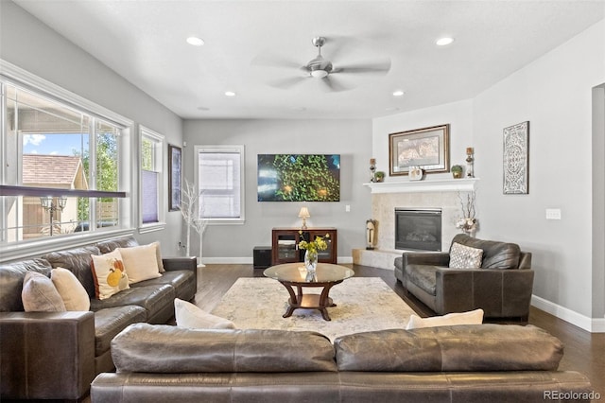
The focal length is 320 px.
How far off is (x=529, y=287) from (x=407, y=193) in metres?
2.92

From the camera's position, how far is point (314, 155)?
21.5 ft

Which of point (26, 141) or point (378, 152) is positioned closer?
point (26, 141)

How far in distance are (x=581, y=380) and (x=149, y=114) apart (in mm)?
5618

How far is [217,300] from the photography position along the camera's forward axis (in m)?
4.23

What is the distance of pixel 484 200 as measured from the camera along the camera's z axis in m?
4.98

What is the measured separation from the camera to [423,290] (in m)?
3.85

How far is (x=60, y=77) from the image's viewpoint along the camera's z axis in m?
3.18

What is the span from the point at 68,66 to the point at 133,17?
1.03 metres

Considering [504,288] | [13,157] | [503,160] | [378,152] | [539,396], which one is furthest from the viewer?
[378,152]

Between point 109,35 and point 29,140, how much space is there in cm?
125

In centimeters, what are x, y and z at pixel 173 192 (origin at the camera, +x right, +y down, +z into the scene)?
(-244, -17, 611)

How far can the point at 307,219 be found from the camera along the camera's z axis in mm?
6637

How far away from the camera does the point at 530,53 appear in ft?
11.9

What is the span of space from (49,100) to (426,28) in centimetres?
370

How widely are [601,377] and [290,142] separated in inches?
217

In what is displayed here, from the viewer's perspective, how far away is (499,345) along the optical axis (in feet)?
3.84

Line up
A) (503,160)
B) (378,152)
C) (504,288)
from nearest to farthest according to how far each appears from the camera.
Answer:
(504,288) < (503,160) < (378,152)

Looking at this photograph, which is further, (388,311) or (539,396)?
(388,311)

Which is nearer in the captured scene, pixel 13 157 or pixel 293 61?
pixel 13 157

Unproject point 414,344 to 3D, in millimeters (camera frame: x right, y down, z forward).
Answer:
(408, 522, 1176)

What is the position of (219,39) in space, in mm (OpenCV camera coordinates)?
(-829, -1625, 3232)

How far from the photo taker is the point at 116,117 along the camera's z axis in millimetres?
4145
